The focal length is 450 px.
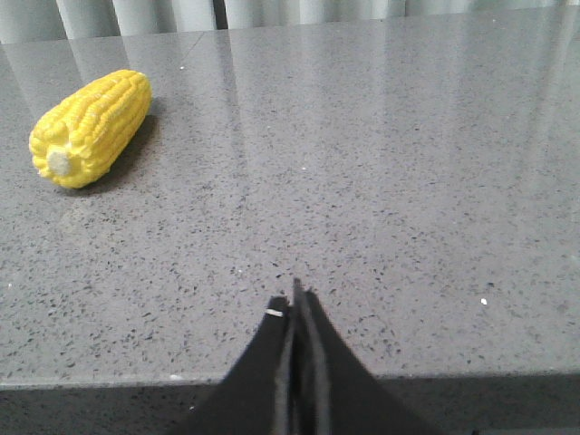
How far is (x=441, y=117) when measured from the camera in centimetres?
36.3

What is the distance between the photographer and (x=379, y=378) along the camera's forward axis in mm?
168

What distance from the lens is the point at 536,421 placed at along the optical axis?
173 millimetres

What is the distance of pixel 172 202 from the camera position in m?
0.28

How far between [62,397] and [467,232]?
0.20 meters

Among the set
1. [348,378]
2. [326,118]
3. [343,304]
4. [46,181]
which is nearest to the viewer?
[348,378]

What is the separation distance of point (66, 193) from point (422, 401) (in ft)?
0.82

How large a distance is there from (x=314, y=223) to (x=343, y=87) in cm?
23.2

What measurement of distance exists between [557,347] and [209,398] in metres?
0.16

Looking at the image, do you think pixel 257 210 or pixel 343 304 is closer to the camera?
pixel 343 304

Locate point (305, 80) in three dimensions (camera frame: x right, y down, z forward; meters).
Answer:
(0.020, -0.133, 0.469)

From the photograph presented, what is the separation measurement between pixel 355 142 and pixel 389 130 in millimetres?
33

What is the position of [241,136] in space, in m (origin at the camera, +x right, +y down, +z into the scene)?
(-0.037, -0.057, 0.360)

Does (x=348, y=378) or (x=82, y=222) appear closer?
(x=348, y=378)

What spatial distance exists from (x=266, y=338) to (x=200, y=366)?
0.10 meters

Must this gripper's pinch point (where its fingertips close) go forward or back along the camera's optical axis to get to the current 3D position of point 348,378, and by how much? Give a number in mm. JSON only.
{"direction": "back", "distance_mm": 41}

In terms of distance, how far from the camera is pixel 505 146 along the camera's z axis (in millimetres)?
314

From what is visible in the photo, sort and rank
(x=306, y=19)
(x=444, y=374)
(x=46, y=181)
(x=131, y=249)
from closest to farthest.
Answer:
(x=444, y=374), (x=131, y=249), (x=46, y=181), (x=306, y=19)

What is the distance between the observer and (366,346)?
0.587 ft

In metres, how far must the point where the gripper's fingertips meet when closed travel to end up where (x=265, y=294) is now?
0.09

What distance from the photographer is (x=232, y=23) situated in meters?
0.71

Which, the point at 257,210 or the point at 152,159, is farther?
the point at 152,159

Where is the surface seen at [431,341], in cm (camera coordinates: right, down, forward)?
(5.8, 5.4, 17.9)

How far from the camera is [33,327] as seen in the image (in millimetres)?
200

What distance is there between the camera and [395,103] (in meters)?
0.40

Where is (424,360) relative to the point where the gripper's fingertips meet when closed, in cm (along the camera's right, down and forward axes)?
(5.0, 2.7, 5.6)

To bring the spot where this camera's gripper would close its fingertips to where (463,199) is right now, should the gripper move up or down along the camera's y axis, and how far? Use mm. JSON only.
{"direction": "up", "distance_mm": 36}
